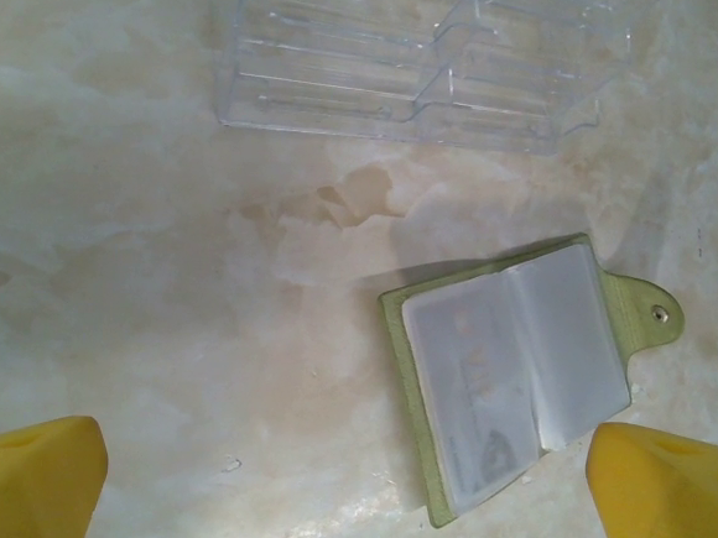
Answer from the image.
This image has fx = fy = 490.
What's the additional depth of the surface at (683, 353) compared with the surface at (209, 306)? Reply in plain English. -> By about 5.2in.
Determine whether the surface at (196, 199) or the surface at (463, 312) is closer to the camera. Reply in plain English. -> It looks like the surface at (196, 199) is nearer.
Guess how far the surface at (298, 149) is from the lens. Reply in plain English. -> Roughly 8.6in from the viewpoint.
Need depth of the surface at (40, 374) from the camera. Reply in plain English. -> It's about 6.4in away.
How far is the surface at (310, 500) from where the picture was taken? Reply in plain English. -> Depth: 7.9in.
